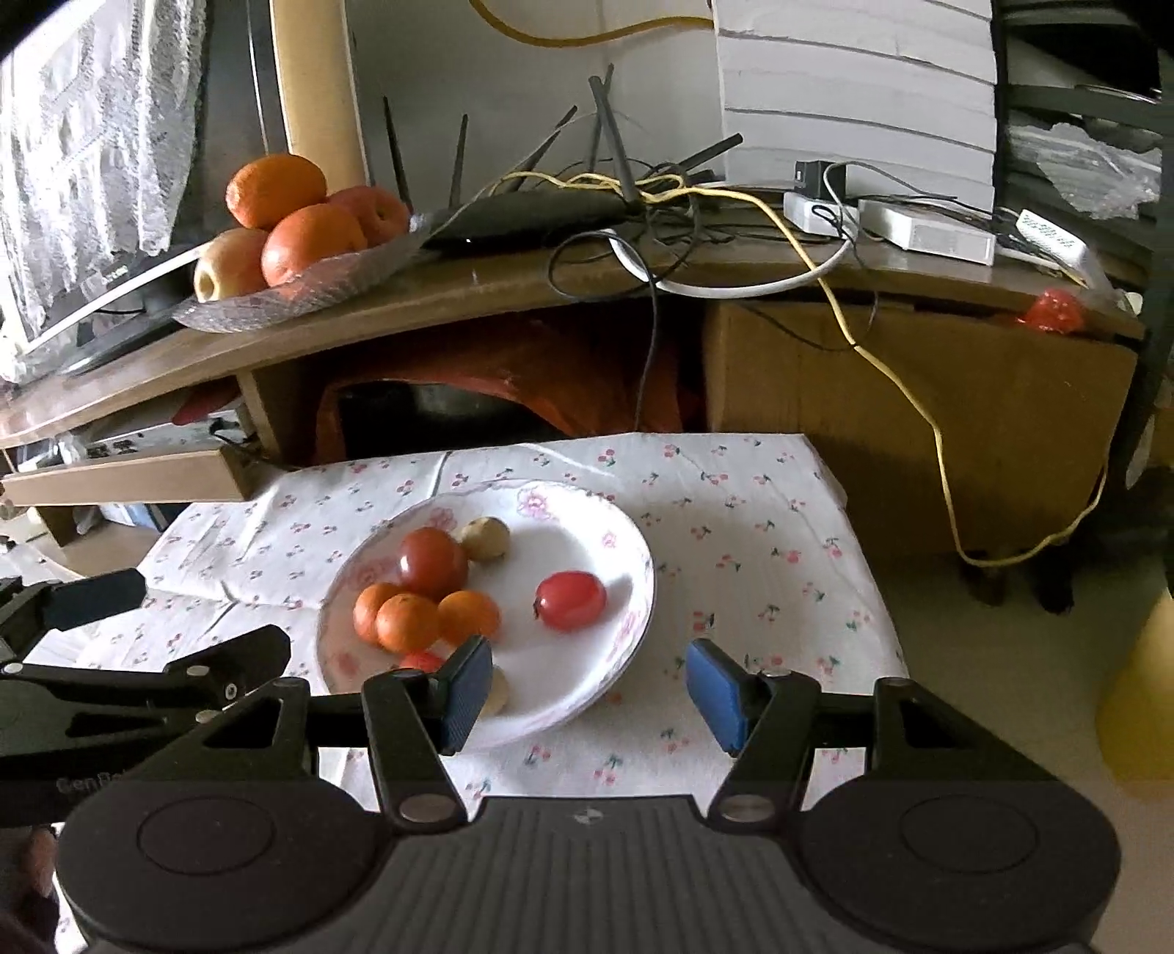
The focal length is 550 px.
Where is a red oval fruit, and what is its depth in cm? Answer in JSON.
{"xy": [571, 600], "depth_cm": 26.5}
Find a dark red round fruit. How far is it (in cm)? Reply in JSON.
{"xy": [434, 562], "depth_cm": 28.6}
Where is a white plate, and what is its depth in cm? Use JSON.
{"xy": [588, 529], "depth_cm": 31.5}
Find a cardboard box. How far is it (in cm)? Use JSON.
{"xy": [918, 368], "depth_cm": 36.3}
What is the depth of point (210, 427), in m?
0.428
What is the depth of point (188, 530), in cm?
40.5
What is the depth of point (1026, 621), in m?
0.528
